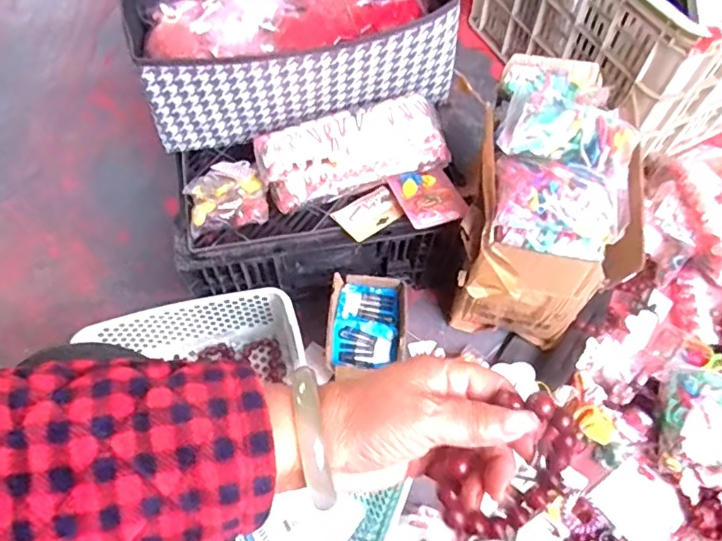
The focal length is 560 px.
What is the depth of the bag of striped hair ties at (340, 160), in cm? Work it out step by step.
Edges: (261, 178), (440, 125)
Real size ≈ 23.7 cm
Apparent size = √((440 − 261)² + (178 − 125)²) = 187 px
Distance from the camera = focal length × real size ÷ apparent size = 560 × 23.7 ÷ 187 = 71.0 cm
